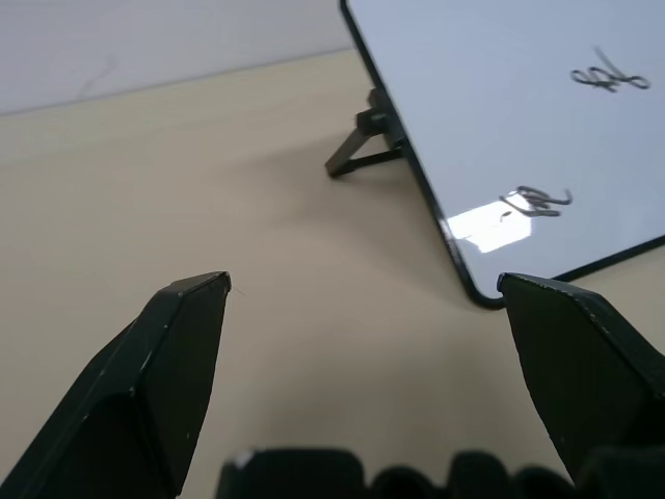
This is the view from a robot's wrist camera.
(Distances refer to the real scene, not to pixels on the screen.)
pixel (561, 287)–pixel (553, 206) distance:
137 mm
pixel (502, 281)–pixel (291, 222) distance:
154 mm
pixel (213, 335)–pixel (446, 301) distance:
131 mm
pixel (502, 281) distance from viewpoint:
106 mm
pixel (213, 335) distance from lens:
90 mm
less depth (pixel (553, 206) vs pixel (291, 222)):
pixel (553, 206)
